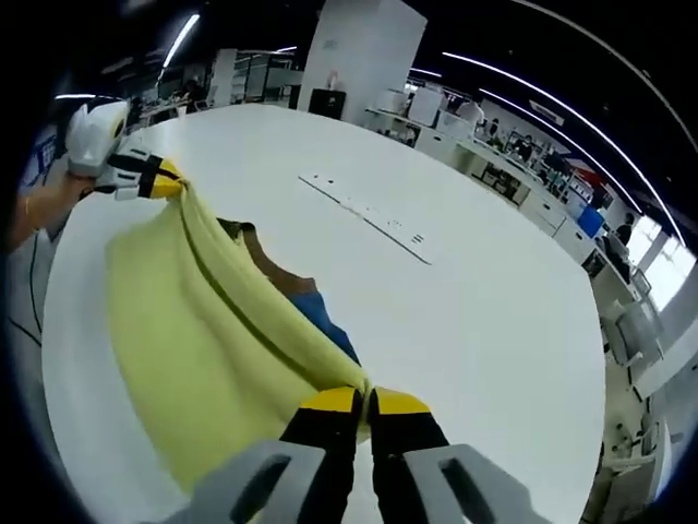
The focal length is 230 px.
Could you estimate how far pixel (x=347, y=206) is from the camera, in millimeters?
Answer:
Along the camera's viewing axis, pixel (x=347, y=206) is 351mm out.
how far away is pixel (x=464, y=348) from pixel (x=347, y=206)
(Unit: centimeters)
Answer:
The Euclidean distance from pixel (x=347, y=206) to pixel (x=464, y=348) measures 26.4cm.
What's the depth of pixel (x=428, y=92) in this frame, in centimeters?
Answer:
Pixel (x=428, y=92) has a depth from the camera of 162.1cm.
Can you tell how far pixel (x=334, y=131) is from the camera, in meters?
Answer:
The estimated depth of pixel (x=334, y=131) from the camera is 0.696m.
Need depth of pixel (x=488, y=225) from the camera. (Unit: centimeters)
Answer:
Pixel (x=488, y=225) appears at a camera distance of 44.3cm.
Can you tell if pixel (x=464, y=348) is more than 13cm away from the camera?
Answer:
yes
